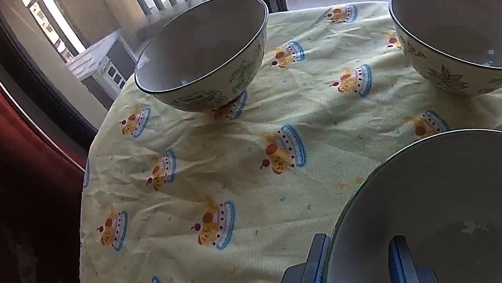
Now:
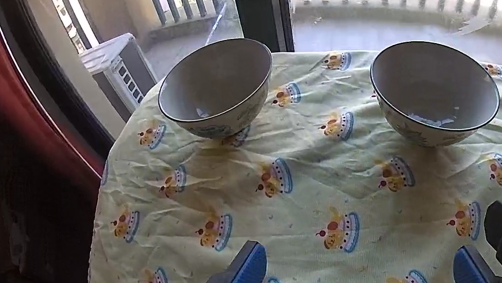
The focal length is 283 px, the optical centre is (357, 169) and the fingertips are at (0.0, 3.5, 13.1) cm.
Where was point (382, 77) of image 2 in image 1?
[405, 17]
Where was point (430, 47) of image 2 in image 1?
out of view
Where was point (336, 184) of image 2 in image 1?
[361, 149]
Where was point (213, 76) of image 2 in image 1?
[199, 43]
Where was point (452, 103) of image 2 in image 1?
[486, 46]
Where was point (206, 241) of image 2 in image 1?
[205, 239]
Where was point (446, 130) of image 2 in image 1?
[496, 69]
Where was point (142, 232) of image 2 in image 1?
[131, 236]
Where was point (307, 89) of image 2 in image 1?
[311, 46]
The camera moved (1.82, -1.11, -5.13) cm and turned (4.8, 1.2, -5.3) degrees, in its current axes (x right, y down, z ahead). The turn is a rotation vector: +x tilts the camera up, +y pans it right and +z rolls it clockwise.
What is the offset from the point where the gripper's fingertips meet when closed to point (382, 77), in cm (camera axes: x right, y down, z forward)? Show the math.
Same point in image 1: (405, 17)
Lens distortion: too large to triangulate
Depth: about 26.1 cm
Right of the camera: about 2.3 cm
Down from the camera: about -8.8 cm
From the fingertips = (right, down, depth) - fingertips = (2.3, -8.8, 26.1) - (0.0, 3.5, 13.1) = (2.3, -12.3, 13.0) cm
Is that point where the fingertips would close? no
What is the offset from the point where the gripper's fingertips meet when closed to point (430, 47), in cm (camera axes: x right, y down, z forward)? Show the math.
Same point in image 1: out of view, so can't triangulate
Depth: about 28.0 cm
Right of the camera: about 7.9 cm
Down from the camera: about -13.3 cm
From the fingertips = (right, down, depth) - fingertips = (7.9, -13.3, 28.0) - (0.0, 3.5, 13.1) = (7.9, -16.8, 14.9) cm
Is that point where the fingertips would close? no
